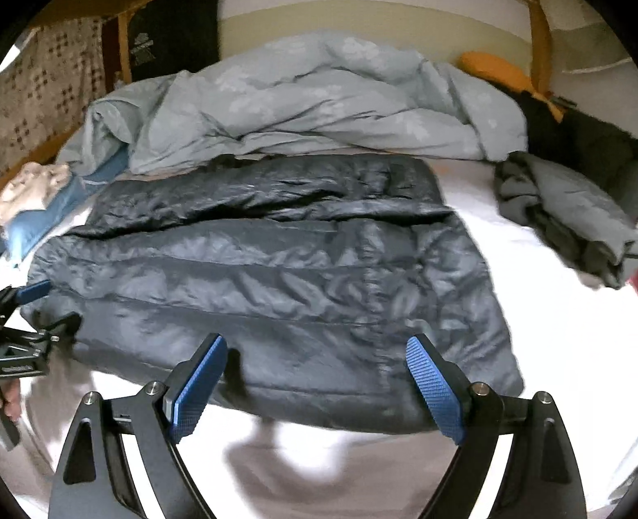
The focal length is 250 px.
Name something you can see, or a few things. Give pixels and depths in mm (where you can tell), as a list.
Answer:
- orange pillow (494, 72)
- jacket (277, 269): 172 mm

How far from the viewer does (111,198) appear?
302 mm

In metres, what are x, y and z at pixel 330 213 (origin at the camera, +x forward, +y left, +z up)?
(0.214, -0.010, 0.040)

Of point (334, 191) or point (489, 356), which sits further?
point (334, 191)

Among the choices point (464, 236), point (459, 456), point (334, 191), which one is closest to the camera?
point (459, 456)

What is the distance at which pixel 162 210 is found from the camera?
238 mm

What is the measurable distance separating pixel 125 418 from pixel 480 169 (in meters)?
0.62

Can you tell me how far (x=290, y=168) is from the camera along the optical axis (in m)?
0.29

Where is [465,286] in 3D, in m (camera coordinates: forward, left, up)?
(0.148, -0.098, -0.017)

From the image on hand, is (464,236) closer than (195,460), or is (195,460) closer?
(195,460)

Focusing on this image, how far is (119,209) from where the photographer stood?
0.926 feet

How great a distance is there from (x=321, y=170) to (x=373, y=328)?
0.20 meters

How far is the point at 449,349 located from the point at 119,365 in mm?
224

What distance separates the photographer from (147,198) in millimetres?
292

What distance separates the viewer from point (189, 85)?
56.5 centimetres

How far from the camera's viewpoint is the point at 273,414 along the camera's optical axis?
11.8 centimetres

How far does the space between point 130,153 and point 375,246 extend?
0.85m

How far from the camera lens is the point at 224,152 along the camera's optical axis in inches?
20.91
